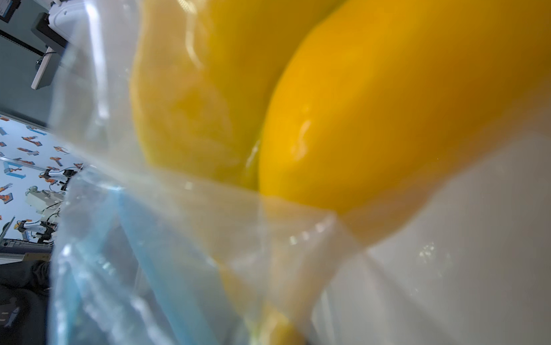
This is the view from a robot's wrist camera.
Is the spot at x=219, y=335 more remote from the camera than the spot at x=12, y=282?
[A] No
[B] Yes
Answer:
A
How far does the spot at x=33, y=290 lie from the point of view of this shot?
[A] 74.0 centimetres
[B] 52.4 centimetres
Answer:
A
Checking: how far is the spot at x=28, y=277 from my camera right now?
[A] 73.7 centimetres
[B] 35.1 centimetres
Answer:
A
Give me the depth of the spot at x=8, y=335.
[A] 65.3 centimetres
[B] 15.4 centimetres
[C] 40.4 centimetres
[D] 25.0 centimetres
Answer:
A
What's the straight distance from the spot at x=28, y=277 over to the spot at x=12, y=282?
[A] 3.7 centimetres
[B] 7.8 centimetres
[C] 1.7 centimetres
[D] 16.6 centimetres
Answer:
A
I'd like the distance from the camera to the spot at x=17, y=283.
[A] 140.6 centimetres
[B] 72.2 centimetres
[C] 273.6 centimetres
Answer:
B
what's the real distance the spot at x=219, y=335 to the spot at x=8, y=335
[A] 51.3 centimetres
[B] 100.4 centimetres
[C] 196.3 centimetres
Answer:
B
